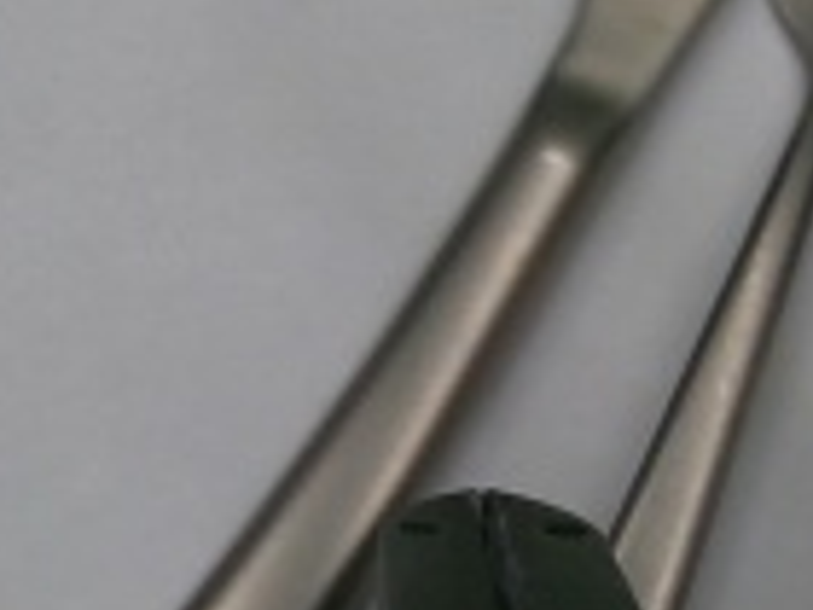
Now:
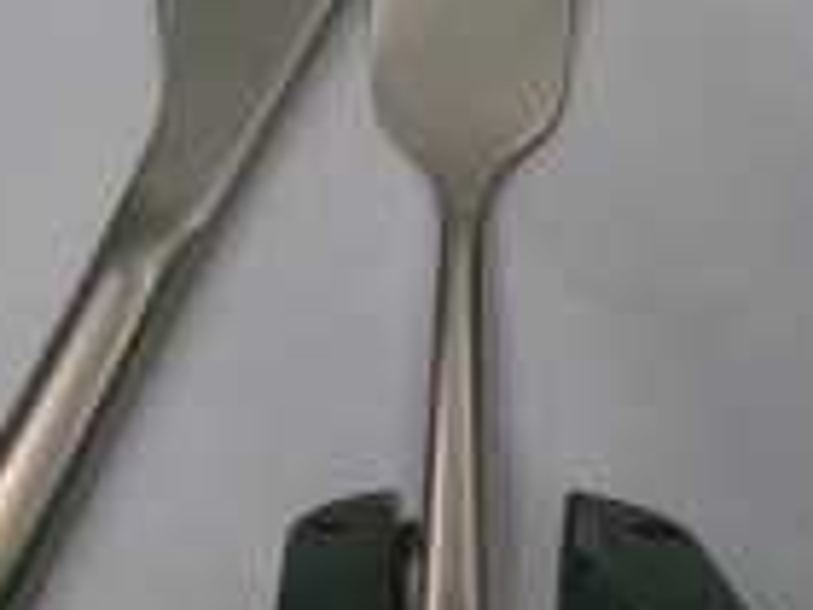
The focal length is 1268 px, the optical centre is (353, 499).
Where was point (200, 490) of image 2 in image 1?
[618, 410]
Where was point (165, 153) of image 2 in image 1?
[590, 42]
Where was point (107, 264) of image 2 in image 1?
[533, 147]
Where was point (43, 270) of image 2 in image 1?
[434, 160]
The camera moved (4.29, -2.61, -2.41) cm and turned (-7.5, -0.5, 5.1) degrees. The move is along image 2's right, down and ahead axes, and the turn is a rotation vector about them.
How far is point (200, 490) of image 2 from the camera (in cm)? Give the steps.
In image 1: (618, 410)
Lens distortion: small
With the camera's turn undone = (618, 410) rotated by (7.5, 0.5, -5.1) degrees = (618, 216)
Shift in x = 618 - 200 = 418 px
Pixels from centre = 618 - 353 = 265 px
Depth = (focal length * move right - pixels from centre * move ahead) / shift = (1268 * 4.29 - 265 * (-2.41)) / 418 = (5439.72 - (-638.65)) / 418 = 6078.37 / 418 = 14.5 cm
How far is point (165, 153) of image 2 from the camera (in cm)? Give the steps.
In image 1: (590, 42)
Lens distortion: small
With the camera's turn undone = (590, 42) rotated by (7.5, 0.5, -5.1) degrees = (564, -178)
Shift in x = 564 - 165 = 399 px
Pixels from centre = 564 - 353 = 211 px
Depth = (focal length * move right - pixels from centre * move ahead) / shift = (1268 * 4.29 - 211 * (-2.41)) / 399 = (5439.72 - (-508.51)) / 399 = 5948.23 / 399 = 14.9 cm
